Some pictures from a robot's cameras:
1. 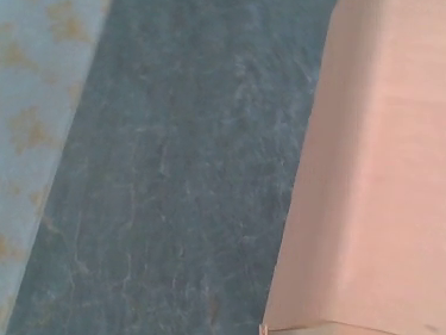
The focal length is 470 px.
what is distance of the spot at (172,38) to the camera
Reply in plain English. About 0.570 meters.
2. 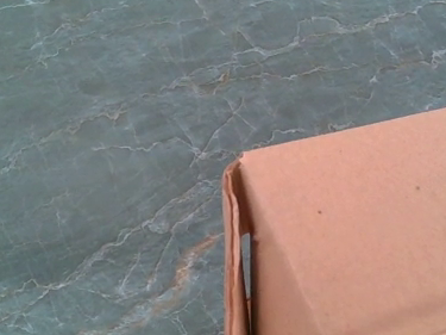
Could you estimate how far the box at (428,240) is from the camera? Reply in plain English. Close to 0.056 meters.
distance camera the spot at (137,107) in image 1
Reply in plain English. Somewhere near 0.559 meters.
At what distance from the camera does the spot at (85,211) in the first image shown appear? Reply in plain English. 0.544 meters from the camera.
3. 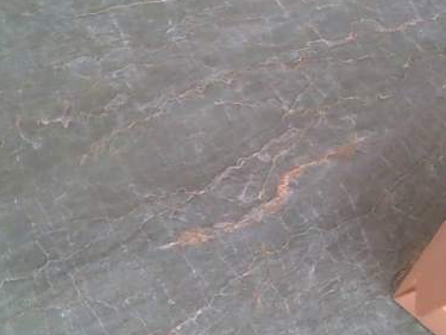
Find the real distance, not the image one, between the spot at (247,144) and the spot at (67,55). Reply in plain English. Close to 0.152 meters.
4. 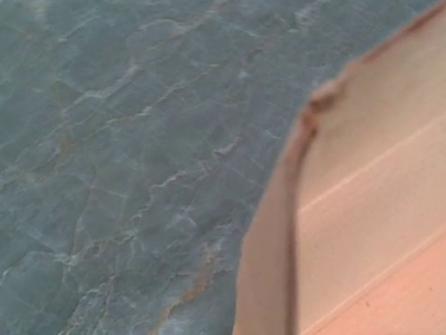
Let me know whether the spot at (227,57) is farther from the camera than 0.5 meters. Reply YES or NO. NO
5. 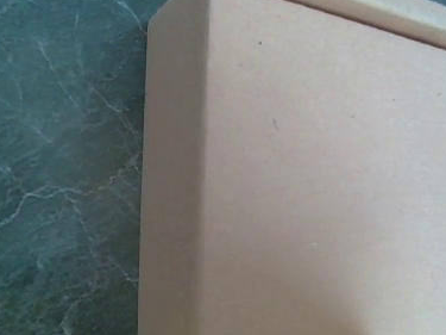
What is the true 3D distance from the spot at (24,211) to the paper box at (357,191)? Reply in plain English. roughly 0.065 meters
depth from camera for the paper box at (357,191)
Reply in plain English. Close to 0.086 meters.
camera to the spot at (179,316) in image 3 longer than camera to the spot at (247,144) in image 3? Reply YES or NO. NO
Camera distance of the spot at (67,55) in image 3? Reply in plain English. It's roughly 0.368 meters from the lens.
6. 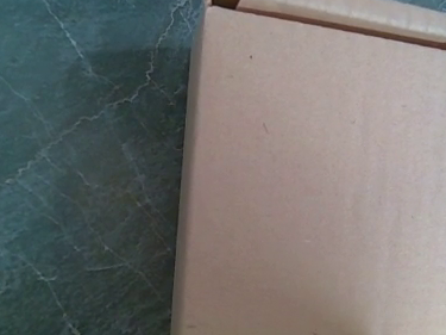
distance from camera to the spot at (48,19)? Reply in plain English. Its depth is about 0.102 meters.
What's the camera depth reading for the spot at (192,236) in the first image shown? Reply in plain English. 0.472 meters from the camera.
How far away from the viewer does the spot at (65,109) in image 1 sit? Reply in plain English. It's 0.611 meters away.
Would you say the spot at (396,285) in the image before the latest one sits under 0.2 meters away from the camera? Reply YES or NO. YES
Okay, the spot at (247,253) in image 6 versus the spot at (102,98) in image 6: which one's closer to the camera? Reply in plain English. Going with the spot at (247,253) in image 6.
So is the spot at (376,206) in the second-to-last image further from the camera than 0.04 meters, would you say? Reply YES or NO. YES
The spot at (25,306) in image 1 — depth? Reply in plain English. Roughly 0.538 meters from the viewpoint.
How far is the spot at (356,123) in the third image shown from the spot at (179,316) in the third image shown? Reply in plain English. It's about 0.205 meters.
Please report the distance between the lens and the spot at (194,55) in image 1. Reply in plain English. It's roughly 0.547 meters from the lens.
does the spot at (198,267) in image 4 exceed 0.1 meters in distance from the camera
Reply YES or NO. YES
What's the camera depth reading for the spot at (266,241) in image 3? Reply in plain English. Estimated at 0.325 meters.
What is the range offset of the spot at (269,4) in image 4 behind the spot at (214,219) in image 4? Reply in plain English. It's 0.055 meters farther away.
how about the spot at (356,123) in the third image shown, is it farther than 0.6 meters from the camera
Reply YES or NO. NO
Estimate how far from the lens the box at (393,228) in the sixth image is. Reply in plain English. It's 0.092 meters away.
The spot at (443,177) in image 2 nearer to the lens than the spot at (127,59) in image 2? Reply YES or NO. YES
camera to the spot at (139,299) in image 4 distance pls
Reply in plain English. 0.195 meters from the camera.
